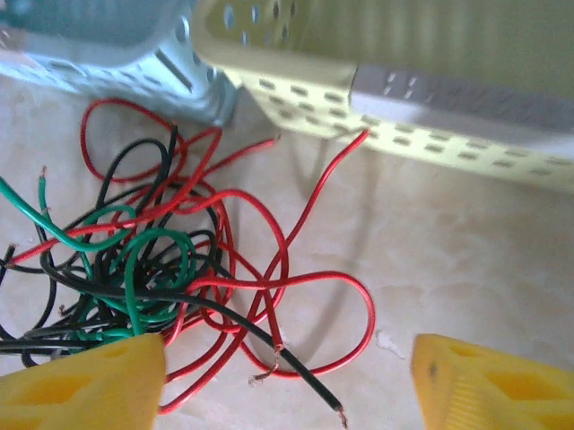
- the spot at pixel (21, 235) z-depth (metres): 0.235
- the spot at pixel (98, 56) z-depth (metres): 0.135
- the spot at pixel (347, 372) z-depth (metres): 0.173
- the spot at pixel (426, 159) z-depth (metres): 0.180
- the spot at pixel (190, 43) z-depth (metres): 0.145
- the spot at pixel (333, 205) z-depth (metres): 0.189
